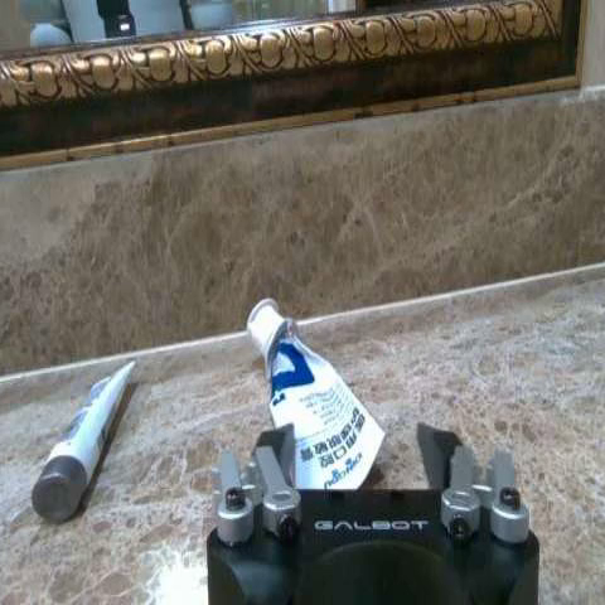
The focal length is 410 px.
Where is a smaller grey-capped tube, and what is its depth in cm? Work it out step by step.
Position in the image: (81, 441)
Opposite edges: (46, 519), (118, 369)
Span in pixels = √((118 - 46)² + (519 - 369)²) = 166 px
Physical span ≈ 9.5 cm
Depth = focal length · physical span / span in pixels = 410 · 9.5 / 166 = 23.5 cm
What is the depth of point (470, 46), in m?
0.322
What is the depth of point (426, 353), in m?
0.302
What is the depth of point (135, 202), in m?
0.323
